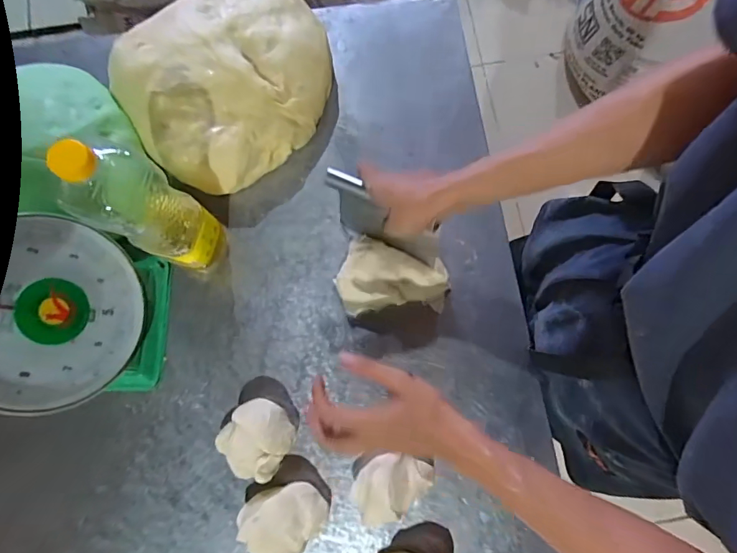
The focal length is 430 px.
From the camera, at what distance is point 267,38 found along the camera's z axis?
537 millimetres

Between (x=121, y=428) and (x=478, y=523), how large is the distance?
0.454m

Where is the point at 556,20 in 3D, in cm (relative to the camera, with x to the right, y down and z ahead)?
(66.3, -90.2, 150.0)

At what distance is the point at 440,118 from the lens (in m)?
0.638

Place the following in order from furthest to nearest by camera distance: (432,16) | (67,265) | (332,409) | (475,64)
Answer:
(475,64), (432,16), (67,265), (332,409)

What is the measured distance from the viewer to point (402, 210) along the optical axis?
428mm

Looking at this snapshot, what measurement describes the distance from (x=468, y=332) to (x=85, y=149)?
1.498 ft

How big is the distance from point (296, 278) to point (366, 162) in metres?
0.190

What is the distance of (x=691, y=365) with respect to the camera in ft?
1.002

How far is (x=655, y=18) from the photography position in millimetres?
1120

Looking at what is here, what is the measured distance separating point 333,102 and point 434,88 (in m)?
0.155

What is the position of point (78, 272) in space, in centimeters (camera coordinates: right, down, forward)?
(-32.7, -0.5, 47.9)

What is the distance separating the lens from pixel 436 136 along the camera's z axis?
63.2 centimetres

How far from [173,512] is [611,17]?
152.7 centimetres

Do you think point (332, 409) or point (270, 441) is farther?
point (270, 441)

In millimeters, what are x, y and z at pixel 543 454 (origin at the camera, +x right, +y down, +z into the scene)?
(220, 224, 536)

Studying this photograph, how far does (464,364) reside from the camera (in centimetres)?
55.8

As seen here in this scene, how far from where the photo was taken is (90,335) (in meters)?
0.487

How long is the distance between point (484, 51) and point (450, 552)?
151.9cm

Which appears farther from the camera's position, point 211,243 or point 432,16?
point 432,16

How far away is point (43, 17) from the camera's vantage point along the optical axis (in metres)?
1.275

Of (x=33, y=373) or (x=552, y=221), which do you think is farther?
(x=552, y=221)

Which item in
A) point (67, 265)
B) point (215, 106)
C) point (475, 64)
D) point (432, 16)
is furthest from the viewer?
point (475, 64)
